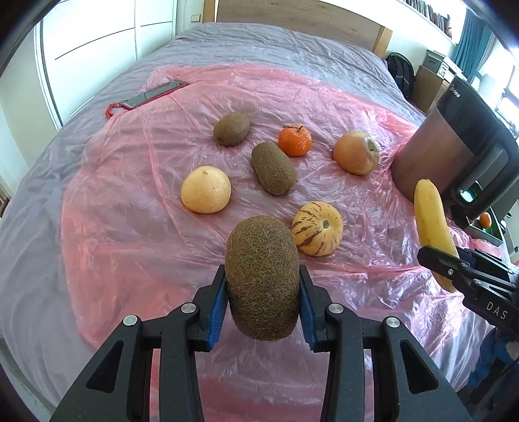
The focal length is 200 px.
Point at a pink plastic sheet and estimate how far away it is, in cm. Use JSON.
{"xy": [129, 201], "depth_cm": 18.6}
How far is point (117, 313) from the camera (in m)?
0.12
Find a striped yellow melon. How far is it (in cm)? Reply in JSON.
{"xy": [317, 229], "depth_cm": 17.9}
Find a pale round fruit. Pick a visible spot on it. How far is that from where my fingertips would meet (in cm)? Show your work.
Where the fingertips would meet: pixel (260, 271), depth ≈ 13.1 cm
Pale round fruit: pixel (205, 194), depth ≈ 18.6 cm
Ahead = object depth − fingertip depth = 18.6 − 13.1 = 5.5 cm
Right of the fingertips ≈ -5.2 cm
Down from the fingertips ≈ -5.8 cm
Distance = √(ahead² + right² + down²) = √(5.5² + (-5.2)² + (-5.8)²) = 9.5 cm
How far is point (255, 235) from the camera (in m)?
0.10
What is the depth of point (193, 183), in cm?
18.4
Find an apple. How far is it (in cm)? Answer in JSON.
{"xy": [356, 157], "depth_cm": 24.9}
